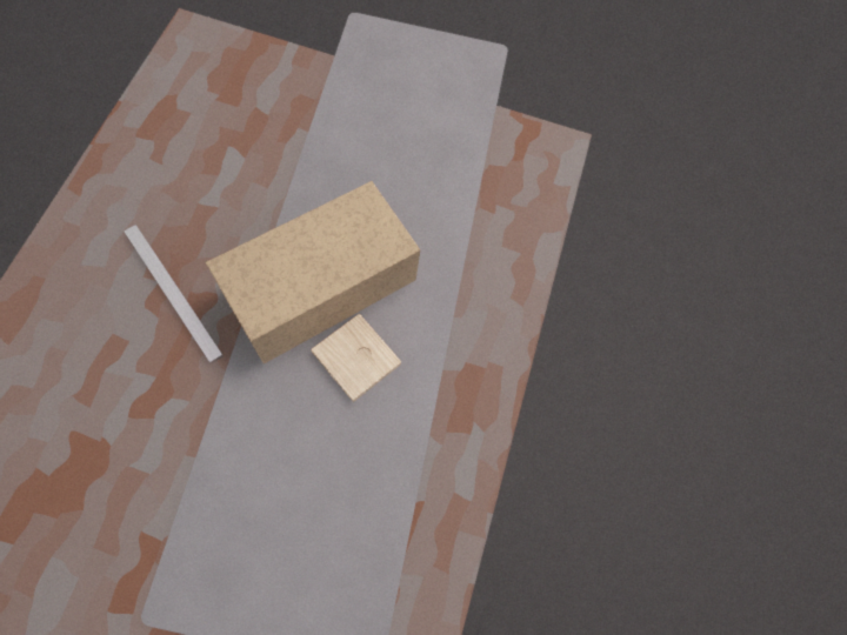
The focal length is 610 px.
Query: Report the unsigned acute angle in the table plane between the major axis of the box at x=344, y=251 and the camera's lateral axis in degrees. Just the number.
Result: 33
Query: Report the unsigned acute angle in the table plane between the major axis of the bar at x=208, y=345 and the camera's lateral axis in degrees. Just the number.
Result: 53
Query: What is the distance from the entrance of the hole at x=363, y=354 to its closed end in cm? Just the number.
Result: 0.4
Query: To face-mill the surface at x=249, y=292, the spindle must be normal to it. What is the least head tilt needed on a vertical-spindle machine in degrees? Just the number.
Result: 0
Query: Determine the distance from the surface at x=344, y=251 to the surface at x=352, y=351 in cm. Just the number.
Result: 9.7
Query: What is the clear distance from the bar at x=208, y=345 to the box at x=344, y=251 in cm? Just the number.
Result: 2.9
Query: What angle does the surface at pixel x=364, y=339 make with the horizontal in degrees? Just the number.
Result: 0
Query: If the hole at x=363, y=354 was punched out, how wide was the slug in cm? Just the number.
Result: 1.4
